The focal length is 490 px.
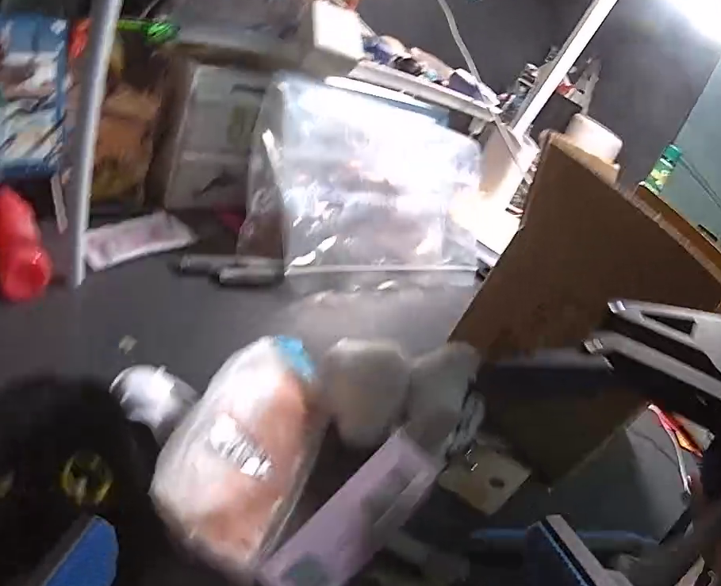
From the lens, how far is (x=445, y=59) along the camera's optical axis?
62.0 cm

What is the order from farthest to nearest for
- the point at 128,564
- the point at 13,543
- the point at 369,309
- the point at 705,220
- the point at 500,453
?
the point at 705,220 > the point at 369,309 > the point at 500,453 > the point at 128,564 > the point at 13,543

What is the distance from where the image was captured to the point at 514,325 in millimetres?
316

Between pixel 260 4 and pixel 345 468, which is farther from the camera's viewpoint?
pixel 260 4

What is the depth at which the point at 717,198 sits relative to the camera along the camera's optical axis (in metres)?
1.38

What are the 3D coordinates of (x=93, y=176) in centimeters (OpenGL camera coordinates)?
(-19.7, 9.6, -32.2)

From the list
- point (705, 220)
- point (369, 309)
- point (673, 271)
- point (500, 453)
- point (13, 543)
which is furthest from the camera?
point (705, 220)

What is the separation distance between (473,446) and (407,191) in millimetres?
224

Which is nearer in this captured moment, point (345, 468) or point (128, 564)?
point (128, 564)

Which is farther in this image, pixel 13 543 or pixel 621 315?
pixel 621 315

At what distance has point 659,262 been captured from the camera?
22.0 centimetres

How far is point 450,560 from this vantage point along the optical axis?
208mm

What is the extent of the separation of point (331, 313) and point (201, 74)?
0.666 ft

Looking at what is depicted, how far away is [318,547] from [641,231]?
21.8 centimetres

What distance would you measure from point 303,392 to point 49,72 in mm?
246

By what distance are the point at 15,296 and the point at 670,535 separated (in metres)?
0.50

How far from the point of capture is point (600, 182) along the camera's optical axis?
24.1 cm

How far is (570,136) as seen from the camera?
683 mm

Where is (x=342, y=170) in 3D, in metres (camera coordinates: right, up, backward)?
(-0.013, 0.095, -0.367)

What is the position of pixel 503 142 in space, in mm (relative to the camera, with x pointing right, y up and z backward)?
(180, 194, -577)

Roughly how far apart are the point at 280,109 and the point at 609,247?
23.3 centimetres

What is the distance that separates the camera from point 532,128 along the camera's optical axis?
70.5 centimetres

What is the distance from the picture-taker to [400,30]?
561 millimetres
